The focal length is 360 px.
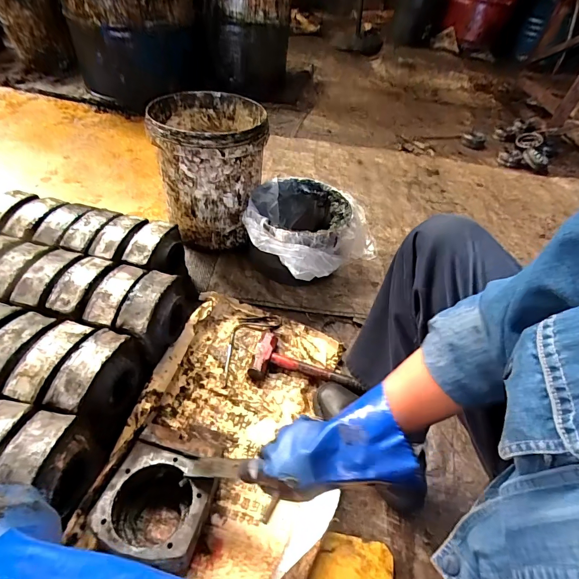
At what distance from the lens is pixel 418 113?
63.81 inches

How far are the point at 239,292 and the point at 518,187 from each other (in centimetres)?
112.3

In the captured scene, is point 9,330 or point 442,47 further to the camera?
point 442,47

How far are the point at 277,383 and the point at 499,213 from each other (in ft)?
3.29

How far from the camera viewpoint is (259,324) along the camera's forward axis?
2.920ft

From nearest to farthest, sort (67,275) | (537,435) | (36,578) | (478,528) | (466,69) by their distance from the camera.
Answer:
(36,578) < (537,435) < (478,528) < (67,275) < (466,69)

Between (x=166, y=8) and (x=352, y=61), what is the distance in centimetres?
87.0

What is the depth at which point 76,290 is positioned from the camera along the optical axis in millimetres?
703

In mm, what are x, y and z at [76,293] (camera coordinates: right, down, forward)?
(-412, 8, 698)

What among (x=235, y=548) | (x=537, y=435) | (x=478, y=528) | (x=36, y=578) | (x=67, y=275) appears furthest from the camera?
(x=67, y=275)

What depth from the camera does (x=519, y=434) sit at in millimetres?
224

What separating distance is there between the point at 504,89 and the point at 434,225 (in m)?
1.71

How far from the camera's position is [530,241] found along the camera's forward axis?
1.15 m

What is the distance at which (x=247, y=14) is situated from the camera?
1511 mm

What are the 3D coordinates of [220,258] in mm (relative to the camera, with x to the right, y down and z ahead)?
(-192, -86, 1011)

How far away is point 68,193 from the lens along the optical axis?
1.15 metres

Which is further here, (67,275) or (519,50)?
(519,50)

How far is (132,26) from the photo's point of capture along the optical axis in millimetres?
1369

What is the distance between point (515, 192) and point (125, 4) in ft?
5.13

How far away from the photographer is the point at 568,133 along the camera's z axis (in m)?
1.48

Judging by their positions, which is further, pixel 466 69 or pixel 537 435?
pixel 466 69

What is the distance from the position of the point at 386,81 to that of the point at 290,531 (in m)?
1.83

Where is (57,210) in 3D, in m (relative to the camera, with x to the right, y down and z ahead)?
(-0.542, -0.185, 0.843)
